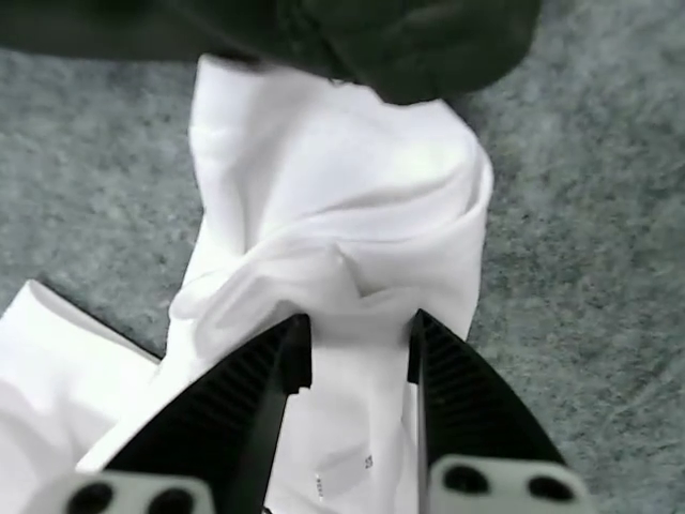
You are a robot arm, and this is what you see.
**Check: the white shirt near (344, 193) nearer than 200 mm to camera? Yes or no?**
yes

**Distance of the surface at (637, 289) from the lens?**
around 119 mm

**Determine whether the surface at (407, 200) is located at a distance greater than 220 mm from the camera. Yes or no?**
no

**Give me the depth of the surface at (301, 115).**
around 102 mm

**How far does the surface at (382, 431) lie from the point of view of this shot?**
around 148 mm

